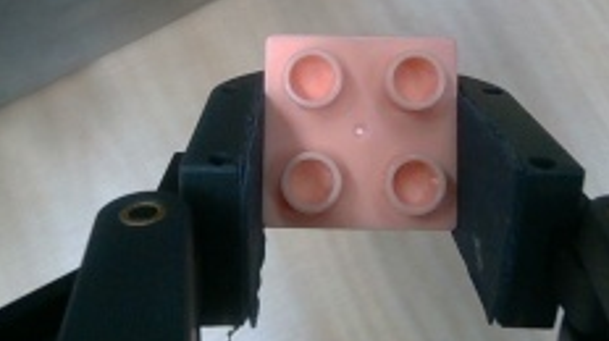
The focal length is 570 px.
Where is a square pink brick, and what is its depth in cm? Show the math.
Location: (358, 90)
Edge pixels: (359, 38), (359, 226)
Span in the image = 226 - 38 = 188 px
Actual span ≈ 3.4 cm
Distance = focal length × actual span / span in the image = 570 × 3.4 / 188 = 10.3 cm
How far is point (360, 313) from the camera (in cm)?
20.2
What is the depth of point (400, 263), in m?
0.205
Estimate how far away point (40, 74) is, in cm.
20.5
